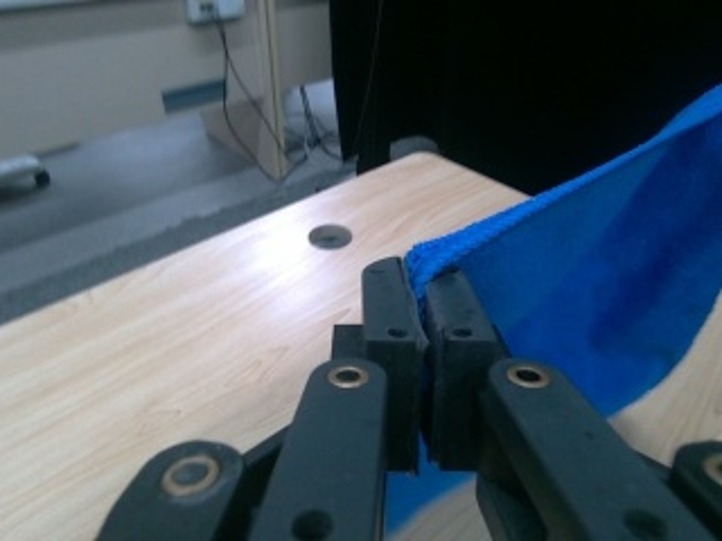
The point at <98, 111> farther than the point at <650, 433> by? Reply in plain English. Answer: Around 1.03 m, I think.
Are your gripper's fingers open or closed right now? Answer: They are closed on the edge of the blue fabric.
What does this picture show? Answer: A dark two-fingered gripper is holding the edge of a blue cloth above a light wooden table.
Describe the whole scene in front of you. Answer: My dark gripper is pinching a bright blue cloth that stretches up to the right over a light wood-grain table with a round hole fitting in it. Beyond the table there is a grey floor with some loose cables, a pale wall and a large black area that looks like a curtain or screen.
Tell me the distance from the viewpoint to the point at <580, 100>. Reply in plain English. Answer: Roughly 1.19 m.
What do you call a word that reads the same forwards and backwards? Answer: A palindrome
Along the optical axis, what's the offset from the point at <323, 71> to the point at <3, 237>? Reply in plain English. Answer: That's about -0.36 m.
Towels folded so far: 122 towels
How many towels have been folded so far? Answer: 122 towels
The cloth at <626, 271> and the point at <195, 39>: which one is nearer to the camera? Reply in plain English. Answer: Should be the cloth at <626, 271>.
